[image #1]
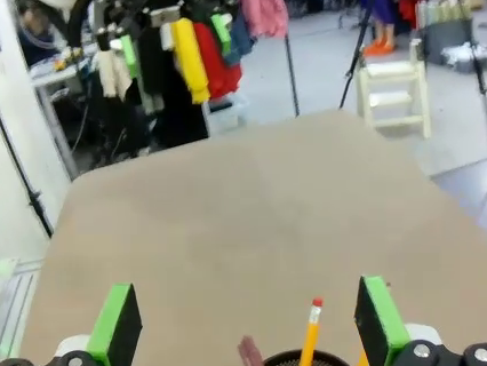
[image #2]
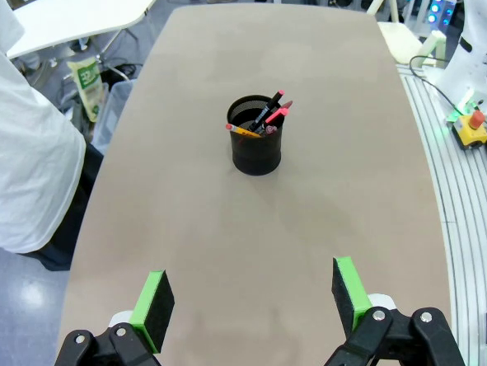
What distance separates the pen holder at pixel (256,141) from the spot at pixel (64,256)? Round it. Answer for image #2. 0.6 m.
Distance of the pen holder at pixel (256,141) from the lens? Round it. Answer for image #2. 0.4 m.
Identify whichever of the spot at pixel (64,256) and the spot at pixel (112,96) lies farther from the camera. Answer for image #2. The spot at pixel (112,96).
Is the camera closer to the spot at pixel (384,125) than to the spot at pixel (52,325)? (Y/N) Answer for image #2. Y.
